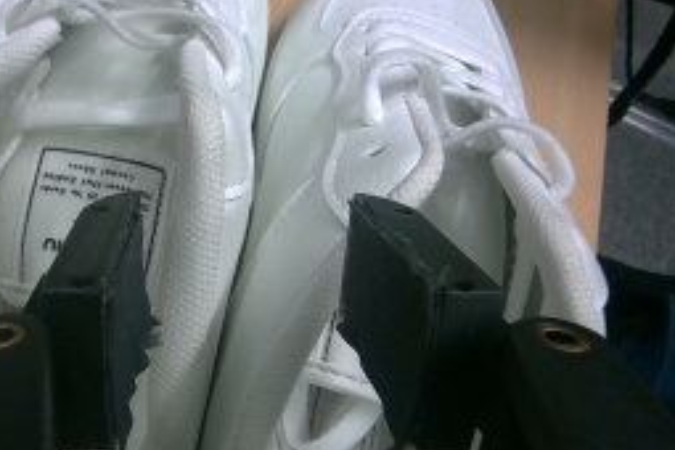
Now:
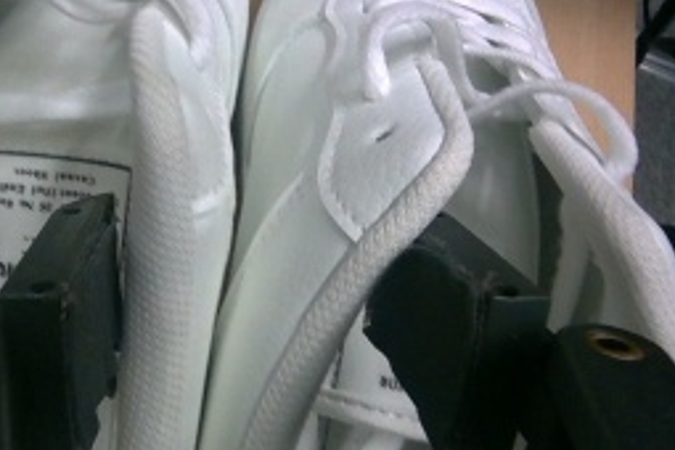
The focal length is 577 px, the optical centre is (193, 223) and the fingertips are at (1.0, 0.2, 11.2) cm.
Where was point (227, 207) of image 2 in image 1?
[247, 199]
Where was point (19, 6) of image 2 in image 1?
[77, 31]
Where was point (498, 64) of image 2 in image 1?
[475, 104]
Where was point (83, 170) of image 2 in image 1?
[124, 168]
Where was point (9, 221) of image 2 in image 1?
[61, 205]
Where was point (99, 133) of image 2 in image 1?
[140, 139]
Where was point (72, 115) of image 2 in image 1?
[123, 121]
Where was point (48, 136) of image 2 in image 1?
[98, 138]
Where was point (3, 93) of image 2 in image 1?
[63, 101]
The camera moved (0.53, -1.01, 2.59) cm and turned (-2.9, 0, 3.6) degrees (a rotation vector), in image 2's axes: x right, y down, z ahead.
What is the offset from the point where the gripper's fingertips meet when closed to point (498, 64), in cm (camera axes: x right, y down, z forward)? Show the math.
In image 1: (475, 104)
Lens distortion: small
Corrected for the turn = (475, 104) rotated by (2.9, 0, -3.6) degrees = (470, 55)
Shift in x = 470 - 498 = -28 px
Pixels from centre = 470 - 193 = 277 px
Depth = (focal length * move right - pixels from centre * move ahead) / shift = (577 * 0.53 - 277 * 2.59) / (-28) = (305.81 - 717.43) / (-28) = -411.62 / (-28) = 14.7 cm
Right of the camera = (x - centre x) * depth / focal length = (498 - 193) * 14.7 / 577 = 7.8 cm
Down from the camera = (y - centre y) * depth / focal length = (64 - 223) * 14.7 / 577 = -4.1 cm
Offset = (right, down, depth) - fingertips = (7.8, -4.1, 14.7) - (1.0, 0.2, 11.2) = (6.8, -4.3, 3.5) cm
Between the fingers? no
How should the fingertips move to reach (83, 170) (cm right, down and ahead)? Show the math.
In image 1: (124, 168)
Lens distortion: small
Corrected for the turn = (124, 168) rotated by (2.9, 0, -3.6) degrees = (119, 143)
Shift in x = 119 - 83 = 36 px
Pixels from centre = 119 - 193 = -74 px
Depth = (focal length * move right - pixels from centre * move ahead) / shift = (577 * 0.53 - (-74) * 2.59) / 36 = (305.81 - (-191.66)) / 36 = 497.47 / 36 = 13.8 cm
Right of the camera = (x - centre x) * depth / focal length = (83 - 193) * 13.8 / 577 = -2.6 cm
Down from the camera = (y - centre y) * depth / focal length = (170 - 223) * 13.8 / 577 = -1.3 cm
Offset = (right, down, depth) - fingertips = (-2.6, -1.3, 13.8) - (1.0, 0.2, 11.2) = (-3.6, -1.5, 2.6) cm
Between the fingers? no
